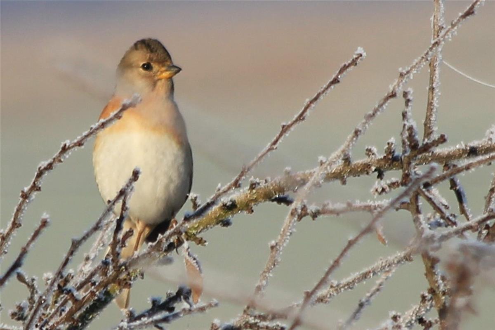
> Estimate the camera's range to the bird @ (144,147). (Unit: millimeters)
About 638 mm.
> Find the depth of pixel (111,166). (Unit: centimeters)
That's 64.1 cm.
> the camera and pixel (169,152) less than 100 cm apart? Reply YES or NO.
YES
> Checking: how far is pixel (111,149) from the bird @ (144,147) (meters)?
They're about 0.018 m apart.
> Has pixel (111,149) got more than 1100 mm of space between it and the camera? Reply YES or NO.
NO
